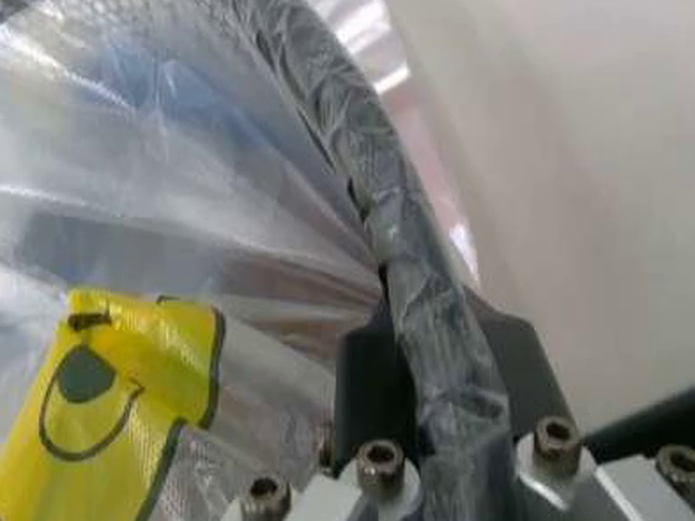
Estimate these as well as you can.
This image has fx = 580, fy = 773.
In camera coordinates, the point at (614, 66) has a depth of 35 cm.
The scene depth at the point at (628, 193) is 37 cm.
In this photo, of the point at (384, 69) and the point at (577, 244), the more distant one is the point at (577, 244).
From the point at (577, 244) to the point at (628, 193) it is 4 cm.
